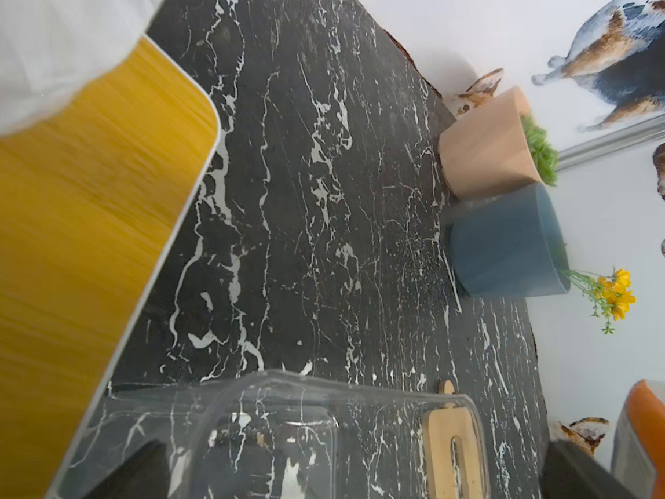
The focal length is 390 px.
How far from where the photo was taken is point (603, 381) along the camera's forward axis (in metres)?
0.684

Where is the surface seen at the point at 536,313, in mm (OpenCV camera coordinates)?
(428, 125, 782)

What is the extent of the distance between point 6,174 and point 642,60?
0.801 m

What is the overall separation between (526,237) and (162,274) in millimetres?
383

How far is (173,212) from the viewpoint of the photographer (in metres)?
0.119

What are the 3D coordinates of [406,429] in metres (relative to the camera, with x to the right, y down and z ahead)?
(0.068, 0.151, 0.347)

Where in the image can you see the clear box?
(263, 444)

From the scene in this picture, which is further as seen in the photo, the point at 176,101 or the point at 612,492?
the point at 176,101

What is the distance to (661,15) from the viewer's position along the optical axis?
0.513 meters

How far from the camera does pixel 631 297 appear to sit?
0.477m

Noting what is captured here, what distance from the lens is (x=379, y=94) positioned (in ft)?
1.504

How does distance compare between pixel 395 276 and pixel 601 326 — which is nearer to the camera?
pixel 395 276

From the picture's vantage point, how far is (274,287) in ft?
0.877

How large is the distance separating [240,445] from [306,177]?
187mm

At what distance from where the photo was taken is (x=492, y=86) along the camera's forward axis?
0.639 m

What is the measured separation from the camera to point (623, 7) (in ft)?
1.651

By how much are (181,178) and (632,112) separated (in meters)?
0.872

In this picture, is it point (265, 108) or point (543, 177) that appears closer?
point (265, 108)
